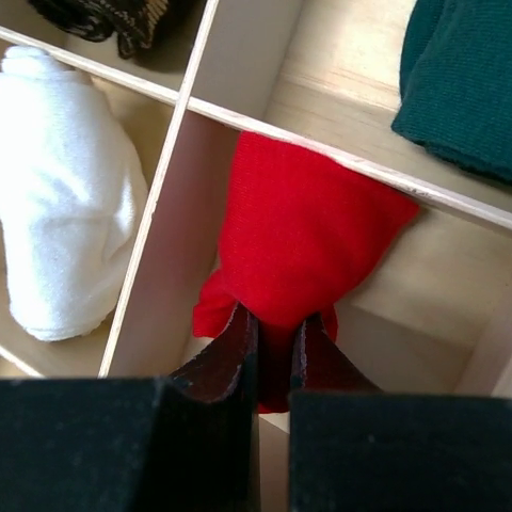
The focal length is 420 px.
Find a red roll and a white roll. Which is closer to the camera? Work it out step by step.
Red roll: pixel (300, 228), depth ≈ 11.4 cm
White roll: pixel (61, 245), depth ≈ 15.0 cm
Compare the depths: 11.4 < 15.0
Closer: red roll
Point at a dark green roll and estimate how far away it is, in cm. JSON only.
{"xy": [508, 80], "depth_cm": 8.5}
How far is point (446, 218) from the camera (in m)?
0.139
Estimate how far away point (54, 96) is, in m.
0.137
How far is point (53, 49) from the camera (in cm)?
13.3
